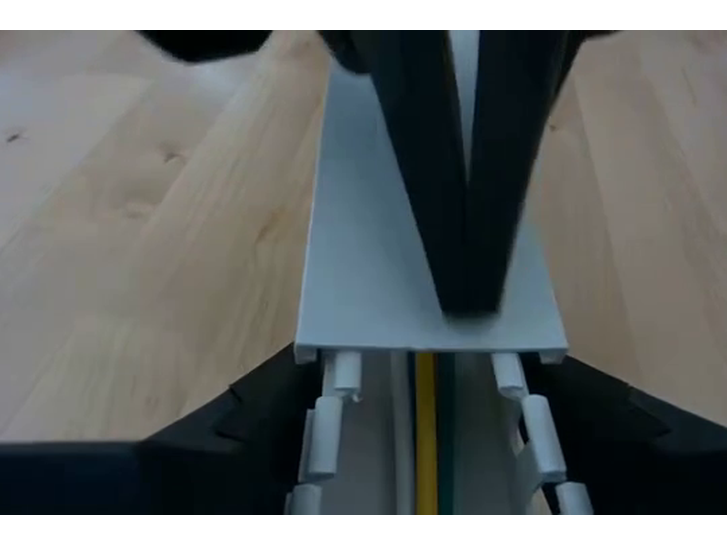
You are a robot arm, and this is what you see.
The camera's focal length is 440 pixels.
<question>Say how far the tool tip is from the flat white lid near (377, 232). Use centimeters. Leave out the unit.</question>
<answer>3.4</answer>
